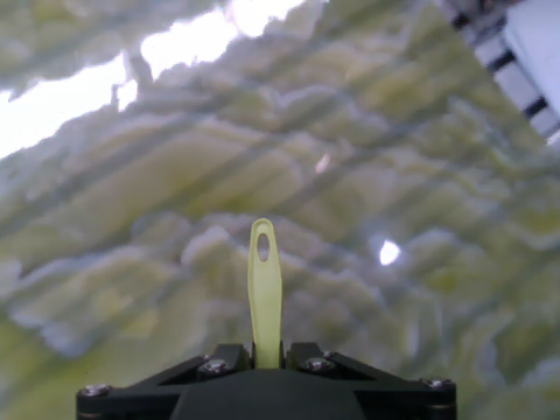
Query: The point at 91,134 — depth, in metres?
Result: Around 0.312 metres
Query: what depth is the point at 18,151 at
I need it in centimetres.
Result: Around 30.3 centimetres
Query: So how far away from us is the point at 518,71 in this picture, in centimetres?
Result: Around 36.6 centimetres
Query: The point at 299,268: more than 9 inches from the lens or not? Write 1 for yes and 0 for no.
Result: 1
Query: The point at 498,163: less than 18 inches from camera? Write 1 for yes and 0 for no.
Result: 1
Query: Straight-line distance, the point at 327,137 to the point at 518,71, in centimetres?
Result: Around 14.7 centimetres
